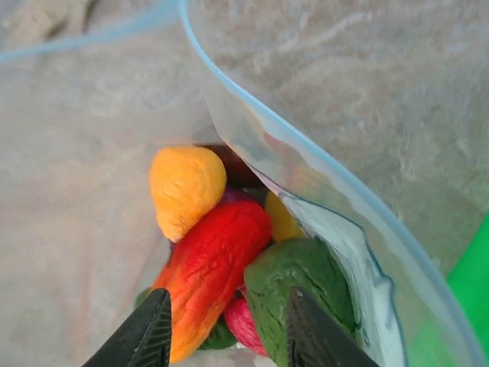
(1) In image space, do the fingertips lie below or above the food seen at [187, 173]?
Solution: below
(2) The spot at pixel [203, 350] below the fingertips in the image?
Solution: yes
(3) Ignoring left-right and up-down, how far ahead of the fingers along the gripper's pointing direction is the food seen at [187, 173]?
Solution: 15.1 centimeters
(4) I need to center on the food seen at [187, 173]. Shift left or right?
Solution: left
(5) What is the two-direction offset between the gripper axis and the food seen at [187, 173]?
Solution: 2.5 centimeters left, 3.9 centimeters down
